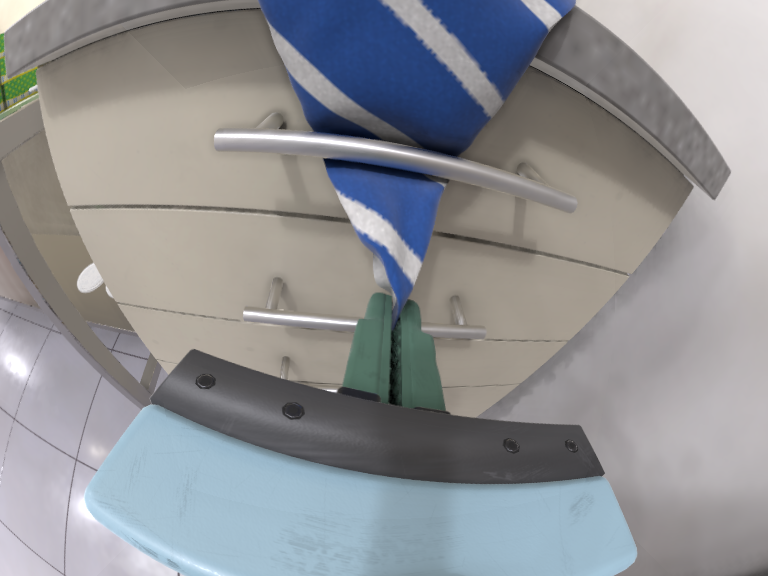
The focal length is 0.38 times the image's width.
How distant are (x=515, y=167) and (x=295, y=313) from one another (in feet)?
0.621

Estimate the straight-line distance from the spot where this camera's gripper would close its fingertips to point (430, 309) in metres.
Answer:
0.135

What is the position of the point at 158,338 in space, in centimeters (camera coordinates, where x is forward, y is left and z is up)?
(30.1, 29.3, -6.6)

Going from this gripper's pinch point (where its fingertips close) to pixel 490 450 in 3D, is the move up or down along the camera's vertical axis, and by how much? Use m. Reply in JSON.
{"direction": "down", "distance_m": 0.024}

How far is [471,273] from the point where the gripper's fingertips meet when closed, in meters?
0.122

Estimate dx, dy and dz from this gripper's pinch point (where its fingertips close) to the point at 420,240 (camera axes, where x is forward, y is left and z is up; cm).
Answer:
(-2.4, -1.2, 3.4)

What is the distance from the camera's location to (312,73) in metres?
0.097

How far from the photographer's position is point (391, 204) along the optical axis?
130mm

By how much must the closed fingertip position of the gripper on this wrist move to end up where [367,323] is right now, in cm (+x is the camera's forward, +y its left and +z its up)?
(-3.5, 1.0, -0.1)

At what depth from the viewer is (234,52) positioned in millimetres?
108

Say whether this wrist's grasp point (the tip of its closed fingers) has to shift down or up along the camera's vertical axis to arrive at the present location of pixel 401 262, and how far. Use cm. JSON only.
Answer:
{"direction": "up", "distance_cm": 2.4}

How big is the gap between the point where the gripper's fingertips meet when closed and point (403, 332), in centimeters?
3.4

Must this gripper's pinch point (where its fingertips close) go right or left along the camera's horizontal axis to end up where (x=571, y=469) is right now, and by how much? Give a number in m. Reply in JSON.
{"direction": "right", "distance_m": 0.042}

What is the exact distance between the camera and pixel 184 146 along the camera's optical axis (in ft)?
0.472

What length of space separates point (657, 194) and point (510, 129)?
0.589 ft

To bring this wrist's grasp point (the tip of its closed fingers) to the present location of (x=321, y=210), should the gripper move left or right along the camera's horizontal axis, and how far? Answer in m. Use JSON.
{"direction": "left", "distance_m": 0.046}

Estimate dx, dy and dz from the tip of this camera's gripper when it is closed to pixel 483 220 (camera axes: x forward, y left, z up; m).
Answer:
(0.054, -0.070, 0.063)

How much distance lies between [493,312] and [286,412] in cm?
27.3

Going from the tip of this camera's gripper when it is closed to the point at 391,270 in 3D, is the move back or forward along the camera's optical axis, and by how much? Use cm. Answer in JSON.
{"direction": "back", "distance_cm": 3.2}

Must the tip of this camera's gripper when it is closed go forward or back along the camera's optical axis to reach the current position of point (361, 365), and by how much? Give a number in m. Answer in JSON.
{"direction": "back", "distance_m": 0.059}
